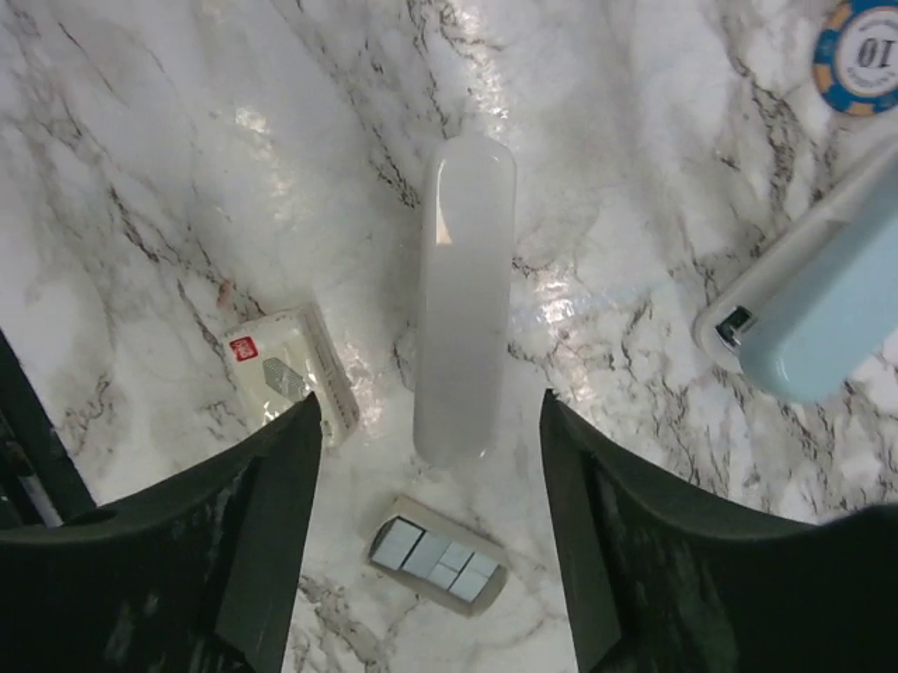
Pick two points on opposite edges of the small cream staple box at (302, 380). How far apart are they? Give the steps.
Actual span ≈ 3.9 cm
Edge pixels: (243, 401), (341, 367)
Span in the image = √((341 − 243)² + (401 − 367)²) = 104 px
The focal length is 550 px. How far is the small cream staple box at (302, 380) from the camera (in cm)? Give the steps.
Depth = focal length × actual span ÷ span in the image = 550 × 3.9 ÷ 104 = 20.6 cm
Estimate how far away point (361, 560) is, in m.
0.24
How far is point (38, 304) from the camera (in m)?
0.21
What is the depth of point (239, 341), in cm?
20.0
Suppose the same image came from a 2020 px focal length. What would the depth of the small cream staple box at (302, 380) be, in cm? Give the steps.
Depth = focal length × actual span ÷ span in the image = 2020 × 3.9 ÷ 104 = 75.8 cm
